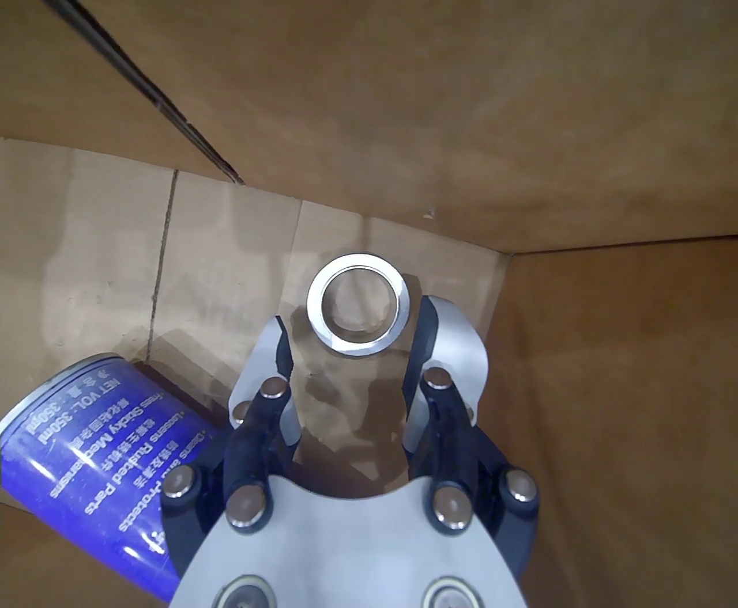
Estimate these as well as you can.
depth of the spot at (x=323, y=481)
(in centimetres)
17.2 centimetres
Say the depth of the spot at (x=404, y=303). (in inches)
5.9 inches
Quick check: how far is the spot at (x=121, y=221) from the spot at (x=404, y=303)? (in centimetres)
15.4 centimetres
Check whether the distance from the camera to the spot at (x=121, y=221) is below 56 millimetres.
no
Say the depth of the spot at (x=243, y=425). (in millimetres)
76 millimetres
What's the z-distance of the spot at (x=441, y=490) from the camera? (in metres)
0.062 metres
